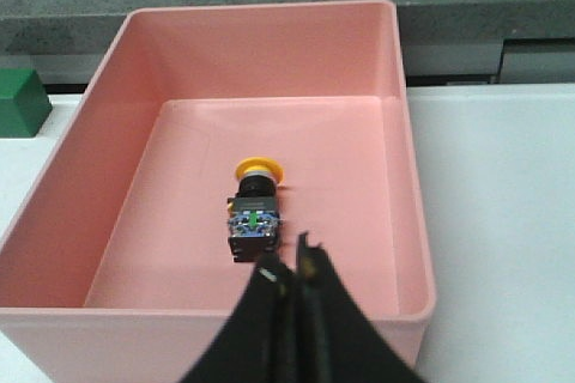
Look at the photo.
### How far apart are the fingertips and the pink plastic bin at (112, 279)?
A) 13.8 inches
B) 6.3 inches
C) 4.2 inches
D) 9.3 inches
A

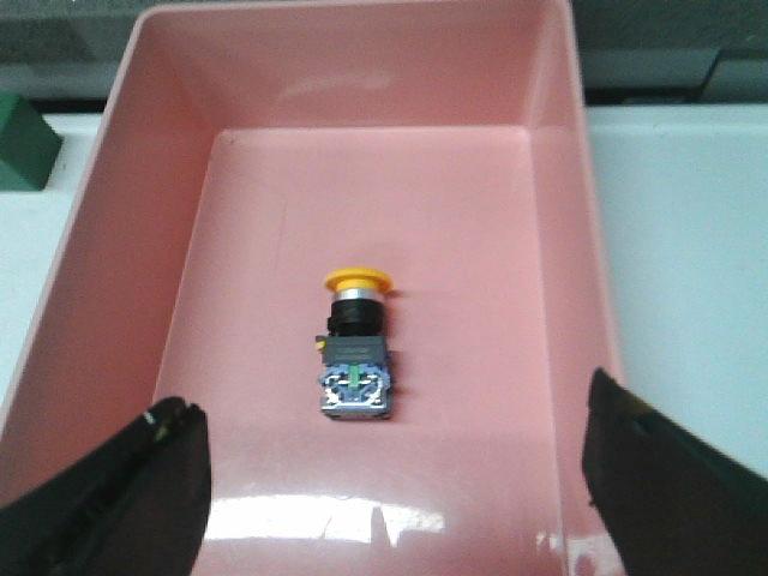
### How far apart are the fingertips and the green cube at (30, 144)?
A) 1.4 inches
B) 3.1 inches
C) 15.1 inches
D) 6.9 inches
C

